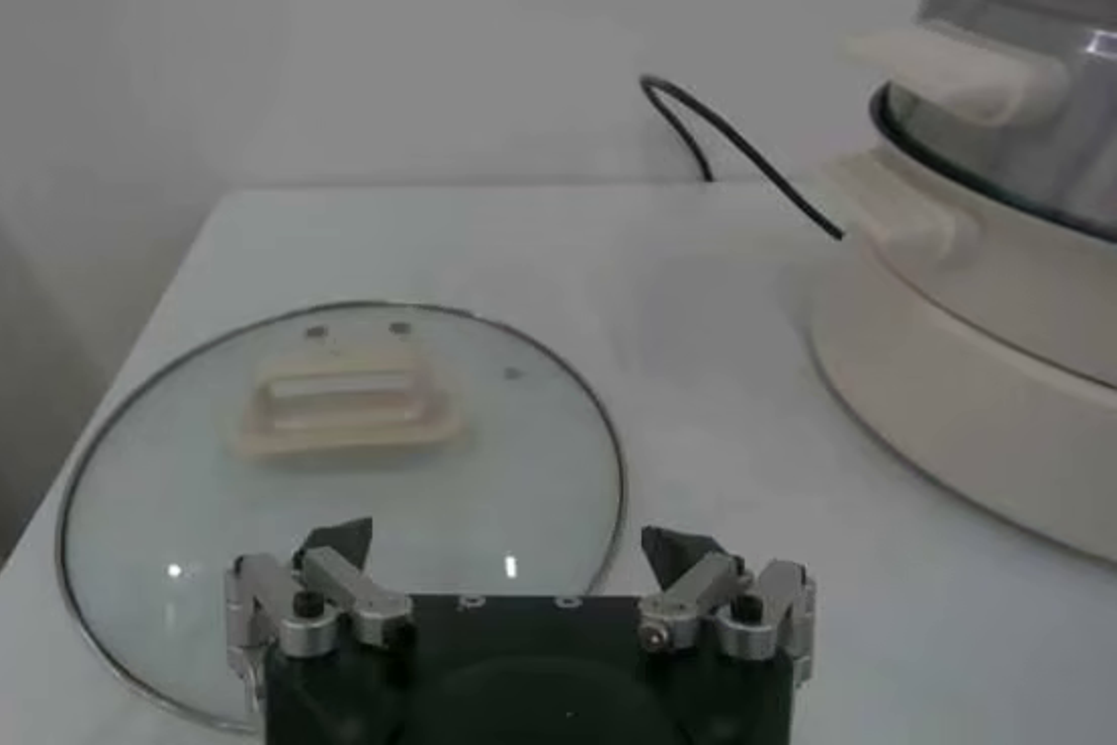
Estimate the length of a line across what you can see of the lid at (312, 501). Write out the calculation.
Actual size ≈ 28.2 cm
Opposite edges: (67, 604), (588, 386)
Size in the image = √((588 − 67)² + (604 − 386)²) = 565 px
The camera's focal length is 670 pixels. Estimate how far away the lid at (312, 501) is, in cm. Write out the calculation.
Distance = focal length × actual size ÷ size in the image = 670 × 28.2 ÷ 565 = 33.4 cm
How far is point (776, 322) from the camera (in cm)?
45.6
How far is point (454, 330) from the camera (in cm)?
43.3
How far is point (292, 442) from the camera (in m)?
0.32
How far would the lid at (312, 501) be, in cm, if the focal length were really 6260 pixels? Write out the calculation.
Distance = focal length × actual size ÷ size in the image = 6260 × 28.2 ÷ 565 = 312.4 cm
